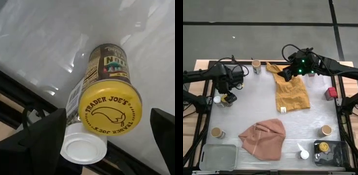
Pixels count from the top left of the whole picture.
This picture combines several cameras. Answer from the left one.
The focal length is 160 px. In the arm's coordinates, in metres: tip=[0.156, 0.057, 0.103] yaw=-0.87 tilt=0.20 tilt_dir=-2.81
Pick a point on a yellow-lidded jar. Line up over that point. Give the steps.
Yellow-lidded jar: pixel (109, 111)
Spot straight below the gripper: (110, 106)
Gap right in the picture ≈ 0.000 m
Gap up in the picture ≈ -0.004 m
Picture right, in the arm's axes = (cos(yaw), sin(yaw)) = (cos(-0.87), sin(-0.87)) = (0.645, -0.764)
Picture up, in the arm's axes = (-sin(yaw), cos(yaw)) = (0.764, 0.645)
Move = gap right × picture right + gap up × picture up = 0.000 × (0.645, -0.764) + (-0.004) × (0.764, 0.645) = (-0.003, -0.003) m
Goal = tip + move = (0.156, 0.057) + (-0.003, -0.003) = (0.153, 0.054) m
Length of the move = √((-0.003)² + (-0.003)²) = 0.004 m
Lined up before moving (within 0.02 m)? 0.004 < 0.02, so yes
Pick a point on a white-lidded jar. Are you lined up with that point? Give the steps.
White-lidded jar: pixel (83, 149)
Spot straight below the gripper: (110, 106)
Gap right in the picture ≈ -0.022 m
Gap up in the picture ≈ -0.049 m
Picture right, in the arm's axes = (cos(yaw), sin(yaw)) = (cos(-0.87), sin(-0.87)) = (0.645, -0.764)
Picture up, in the arm's axes = (-sin(yaw), cos(yaw)) = (0.764, 0.645)
Move = gap right × picture right + gap up × picture up = -0.022 × (0.645, -0.764) + (-0.049) × (0.764, 0.645) = (-0.052, -0.015) m
Goal = tip + move = (0.156, 0.057) + (-0.052, -0.015) = (0.104, 0.042) m
Length of the move = √((-0.052)² + (-0.015)²) = 0.054 m
Lined up (within 0.02 m)? 0.054 ≥ 0.02, so no
